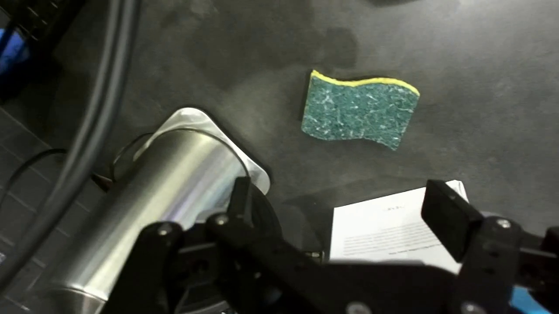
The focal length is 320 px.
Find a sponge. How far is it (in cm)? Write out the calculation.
Position in the image: (358, 111)
Edge pixels: (305, 101), (411, 116)
Apparent size = sqrt((411 - 305)^2 + (116 - 101)^2) = 107 px
True size: about 11.1 cm
Distance from the camera = focal length * true size / apparent size = 320 * 11.1 / 107 = 33.2 cm
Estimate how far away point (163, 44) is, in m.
0.375
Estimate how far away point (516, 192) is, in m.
0.379
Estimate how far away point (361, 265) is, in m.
0.096
